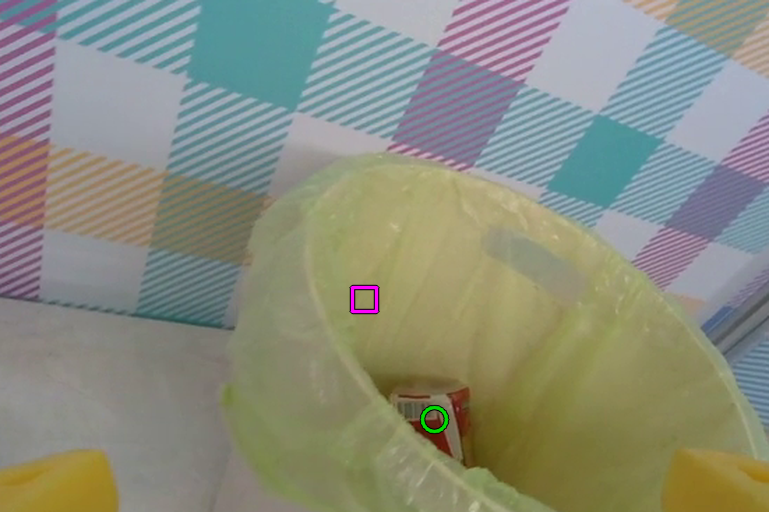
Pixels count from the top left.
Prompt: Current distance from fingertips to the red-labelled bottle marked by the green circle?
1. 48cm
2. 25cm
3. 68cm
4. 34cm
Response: 4. 34cm

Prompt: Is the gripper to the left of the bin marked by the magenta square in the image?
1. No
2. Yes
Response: 1. No

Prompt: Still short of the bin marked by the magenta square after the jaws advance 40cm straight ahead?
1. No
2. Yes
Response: 1. No

